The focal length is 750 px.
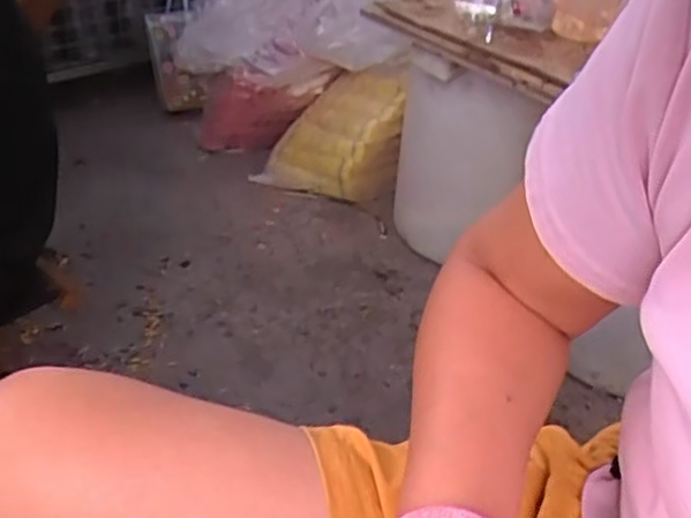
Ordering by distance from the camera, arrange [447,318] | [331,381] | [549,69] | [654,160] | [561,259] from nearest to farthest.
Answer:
[654,160], [561,259], [447,318], [549,69], [331,381]

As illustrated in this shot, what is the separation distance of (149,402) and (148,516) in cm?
6.2

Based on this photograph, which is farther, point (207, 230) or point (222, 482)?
point (207, 230)

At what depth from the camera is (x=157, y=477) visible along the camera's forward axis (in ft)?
1.277

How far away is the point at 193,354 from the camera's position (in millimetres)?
1205

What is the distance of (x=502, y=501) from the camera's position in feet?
0.999

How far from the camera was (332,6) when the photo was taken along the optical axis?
1389mm

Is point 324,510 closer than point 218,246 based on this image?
Yes

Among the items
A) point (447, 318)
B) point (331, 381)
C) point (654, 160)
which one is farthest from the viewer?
point (331, 381)

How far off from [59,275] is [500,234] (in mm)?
1098

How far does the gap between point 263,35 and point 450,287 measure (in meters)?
1.150

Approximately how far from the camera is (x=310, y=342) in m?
1.261

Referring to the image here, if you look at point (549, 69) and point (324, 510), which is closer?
point (324, 510)

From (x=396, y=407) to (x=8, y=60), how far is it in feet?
2.407

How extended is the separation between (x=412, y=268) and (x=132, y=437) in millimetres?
1086

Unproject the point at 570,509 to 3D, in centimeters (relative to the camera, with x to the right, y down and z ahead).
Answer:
(11.8, 13.1, 39.8)

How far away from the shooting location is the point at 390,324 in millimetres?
1311

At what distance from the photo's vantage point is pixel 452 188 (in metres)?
1.380

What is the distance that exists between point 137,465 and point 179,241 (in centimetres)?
104.1

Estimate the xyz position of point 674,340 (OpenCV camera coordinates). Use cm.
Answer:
(10.8, 2.7, 24.9)

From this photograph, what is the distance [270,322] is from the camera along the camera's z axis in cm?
128.4

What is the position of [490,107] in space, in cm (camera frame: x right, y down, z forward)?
(24.1, -25.1, 124.7)

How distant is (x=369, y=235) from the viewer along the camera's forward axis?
59.05 inches
